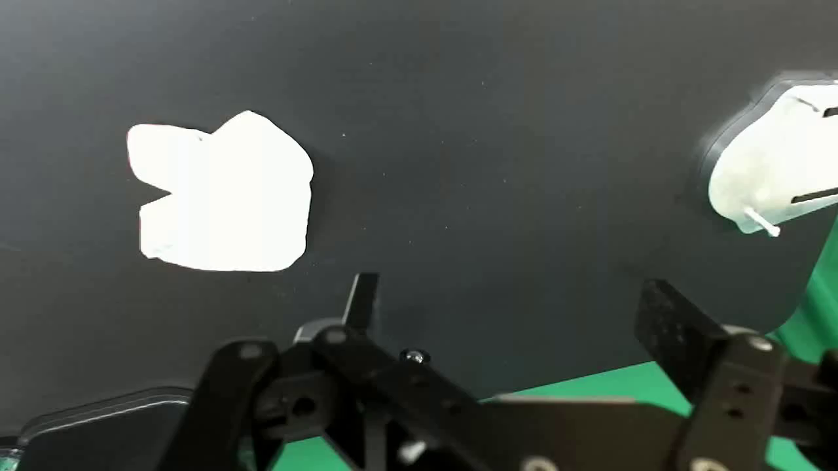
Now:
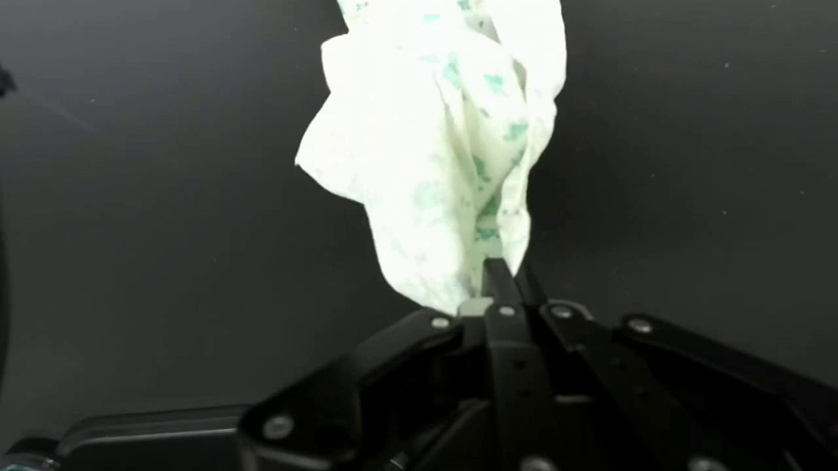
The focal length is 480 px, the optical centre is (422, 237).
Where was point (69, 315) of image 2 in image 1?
[5, 357]
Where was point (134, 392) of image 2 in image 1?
[66, 396]
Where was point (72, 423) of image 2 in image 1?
[23, 424]
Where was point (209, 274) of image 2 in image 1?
[104, 317]
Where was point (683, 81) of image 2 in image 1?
[364, 183]
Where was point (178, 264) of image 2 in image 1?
[80, 315]
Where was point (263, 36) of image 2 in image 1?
[107, 186]
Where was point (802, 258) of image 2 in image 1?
[460, 257]
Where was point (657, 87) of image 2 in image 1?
[351, 188]
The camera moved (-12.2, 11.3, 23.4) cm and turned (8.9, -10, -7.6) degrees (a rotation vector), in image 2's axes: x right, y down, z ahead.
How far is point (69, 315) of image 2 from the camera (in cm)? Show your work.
Same point in image 1: (5, 357)
Lens distortion: small
Without the rotation = (5, 357) rotated by (-8.9, 10, 7.6) degrees = (106, 372)
Parallax in y = 372 - 315 = 57 px
Pixels from centre = 372 - 237 = 135 px
Depth = (focal length · move down - pixels from centre · move ahead) / parallax = (480 · 11.3 - 135 · 23.4) / 57 = (5424 - 3159) / 57 = 2265 / 57 = 39.7 cm
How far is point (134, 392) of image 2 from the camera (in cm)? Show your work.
Same point in image 1: (66, 396)
Lens distortion: small
Without the rotation = (66, 396) rotated by (-8.9, 10, 7.6) degrees = (146, 419)
Parallax in y = 419 - 392 = 27 px
Pixels from centre = 419 - 237 = 182 px
Depth = (focal length · move down - pixels from centre · move ahead) / parallax = (480 · 11.3 - 182 · 23.4) / 27 = (5424 - 4258.8) / 27 = 1165.2 / 27 = 43.2 cm
